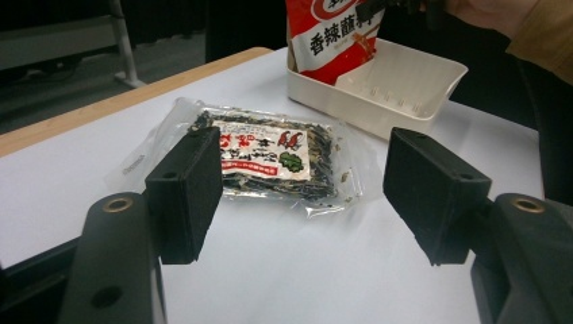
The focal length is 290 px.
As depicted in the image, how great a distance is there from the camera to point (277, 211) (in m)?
0.29

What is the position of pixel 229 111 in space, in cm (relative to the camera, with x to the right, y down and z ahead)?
(-7.8, -7.0, 39.9)

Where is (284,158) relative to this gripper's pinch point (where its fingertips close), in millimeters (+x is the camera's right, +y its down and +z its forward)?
(-7, 0, 219)

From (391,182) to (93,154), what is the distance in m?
0.33

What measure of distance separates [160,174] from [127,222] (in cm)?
1.4

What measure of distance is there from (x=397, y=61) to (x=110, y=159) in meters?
0.43

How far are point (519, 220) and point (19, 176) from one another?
383mm

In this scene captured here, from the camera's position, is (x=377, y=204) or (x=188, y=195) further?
(x=377, y=204)

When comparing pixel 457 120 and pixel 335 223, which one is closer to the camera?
pixel 335 223

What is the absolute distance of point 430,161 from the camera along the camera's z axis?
0.275 feet

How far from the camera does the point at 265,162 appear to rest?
1.038 feet

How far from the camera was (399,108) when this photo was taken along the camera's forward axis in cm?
48.4

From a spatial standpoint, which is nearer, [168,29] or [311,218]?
[311,218]

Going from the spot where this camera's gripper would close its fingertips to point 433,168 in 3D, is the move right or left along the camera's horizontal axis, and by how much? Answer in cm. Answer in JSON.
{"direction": "right", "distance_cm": 3.7}

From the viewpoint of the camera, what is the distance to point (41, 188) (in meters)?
0.28

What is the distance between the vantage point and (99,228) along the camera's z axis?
0.214ft

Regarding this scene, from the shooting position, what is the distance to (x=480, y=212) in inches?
2.95

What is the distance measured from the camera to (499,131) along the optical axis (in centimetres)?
47.3

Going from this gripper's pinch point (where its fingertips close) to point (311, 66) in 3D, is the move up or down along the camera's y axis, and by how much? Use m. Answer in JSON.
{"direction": "up", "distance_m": 0.132}

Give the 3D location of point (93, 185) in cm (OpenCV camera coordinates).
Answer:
(-19.0, 2.3, 28.7)

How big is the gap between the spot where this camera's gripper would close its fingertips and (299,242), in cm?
17.4

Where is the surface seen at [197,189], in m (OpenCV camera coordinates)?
(-0.025, 0.008, 0.083)

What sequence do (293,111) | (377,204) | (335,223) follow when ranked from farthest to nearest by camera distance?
(293,111) > (377,204) > (335,223)

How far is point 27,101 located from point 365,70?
5.953 ft

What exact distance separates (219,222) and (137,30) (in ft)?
7.96

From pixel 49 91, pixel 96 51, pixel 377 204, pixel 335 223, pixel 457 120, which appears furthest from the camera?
pixel 96 51

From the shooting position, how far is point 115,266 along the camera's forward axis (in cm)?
5.5
